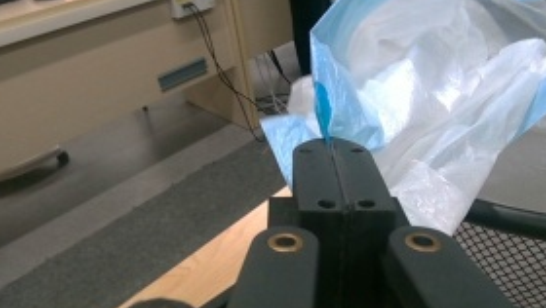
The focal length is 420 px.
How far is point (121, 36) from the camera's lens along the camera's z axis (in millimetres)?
1411

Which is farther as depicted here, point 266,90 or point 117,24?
point 266,90

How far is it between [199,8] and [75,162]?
0.916 meters

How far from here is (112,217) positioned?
1.552 meters

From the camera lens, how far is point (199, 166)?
1749 millimetres

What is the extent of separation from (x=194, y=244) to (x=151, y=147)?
0.717 m

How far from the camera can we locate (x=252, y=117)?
6.244 ft

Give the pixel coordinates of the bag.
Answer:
(474, 73)

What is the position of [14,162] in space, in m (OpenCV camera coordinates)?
(-0.803, 0.027, 1.333)

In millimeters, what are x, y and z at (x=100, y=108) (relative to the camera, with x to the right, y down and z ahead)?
(-587, -156, 1455)

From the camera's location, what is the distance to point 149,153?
1.902 meters

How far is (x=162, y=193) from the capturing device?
5.347ft

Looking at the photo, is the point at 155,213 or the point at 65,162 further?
the point at 65,162

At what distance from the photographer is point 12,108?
127.3cm

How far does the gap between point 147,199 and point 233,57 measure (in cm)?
66.2

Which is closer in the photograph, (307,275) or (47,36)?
(307,275)

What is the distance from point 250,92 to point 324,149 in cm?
177.4

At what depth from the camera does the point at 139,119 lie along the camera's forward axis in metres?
2.184
